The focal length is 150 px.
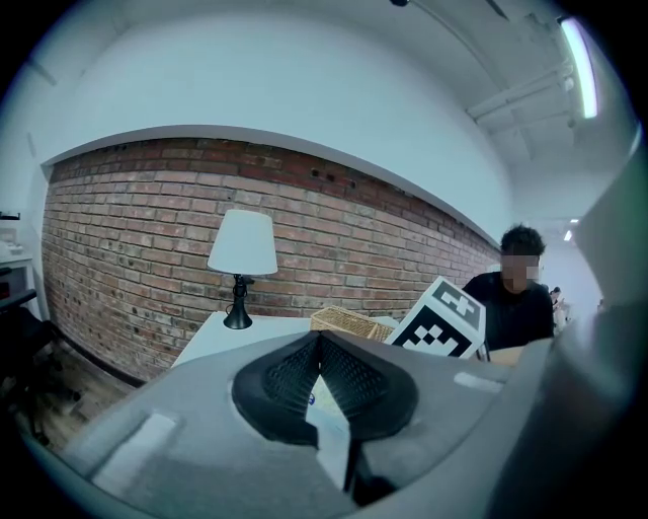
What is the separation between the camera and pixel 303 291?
0.68 meters

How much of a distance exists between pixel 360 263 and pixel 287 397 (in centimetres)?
71.5

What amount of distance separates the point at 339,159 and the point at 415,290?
870 mm

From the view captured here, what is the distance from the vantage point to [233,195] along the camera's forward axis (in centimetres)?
55.7

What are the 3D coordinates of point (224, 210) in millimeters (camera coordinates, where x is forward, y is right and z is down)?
(552, -404, -196)

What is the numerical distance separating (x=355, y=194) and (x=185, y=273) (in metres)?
0.86

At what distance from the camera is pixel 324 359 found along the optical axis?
0.10 meters

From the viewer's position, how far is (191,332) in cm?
53.9

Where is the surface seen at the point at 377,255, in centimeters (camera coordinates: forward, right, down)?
(77.1, 28.4, -1.0)

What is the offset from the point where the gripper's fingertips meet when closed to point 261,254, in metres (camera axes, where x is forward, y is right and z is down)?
(0.295, -0.176, -0.062)

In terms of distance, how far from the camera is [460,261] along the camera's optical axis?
103.4 centimetres

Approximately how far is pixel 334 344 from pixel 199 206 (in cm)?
72.5

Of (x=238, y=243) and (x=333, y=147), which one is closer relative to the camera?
(x=238, y=243)

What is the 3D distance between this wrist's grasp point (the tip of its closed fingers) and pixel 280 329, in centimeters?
44.8

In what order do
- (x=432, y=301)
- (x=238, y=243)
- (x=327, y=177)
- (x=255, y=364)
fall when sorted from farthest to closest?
(x=327, y=177), (x=238, y=243), (x=432, y=301), (x=255, y=364)

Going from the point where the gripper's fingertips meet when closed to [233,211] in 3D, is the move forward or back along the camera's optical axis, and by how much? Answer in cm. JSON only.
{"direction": "forward", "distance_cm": 26.9}

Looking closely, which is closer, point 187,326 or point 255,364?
point 255,364

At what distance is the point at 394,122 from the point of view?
0.59 meters

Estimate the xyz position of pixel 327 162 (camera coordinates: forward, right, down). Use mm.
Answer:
(654, 23, -450)

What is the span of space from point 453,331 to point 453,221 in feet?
4.28

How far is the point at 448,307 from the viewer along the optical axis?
101 mm

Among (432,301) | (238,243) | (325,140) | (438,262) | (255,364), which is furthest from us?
(438,262)

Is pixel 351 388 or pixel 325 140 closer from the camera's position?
pixel 351 388

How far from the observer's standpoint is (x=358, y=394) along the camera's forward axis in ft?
0.22

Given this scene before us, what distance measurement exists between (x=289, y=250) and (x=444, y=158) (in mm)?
1119

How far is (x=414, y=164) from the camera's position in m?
0.64

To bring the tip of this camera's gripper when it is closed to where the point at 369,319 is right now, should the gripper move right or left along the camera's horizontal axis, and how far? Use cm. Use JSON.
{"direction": "right", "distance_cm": 14.2}
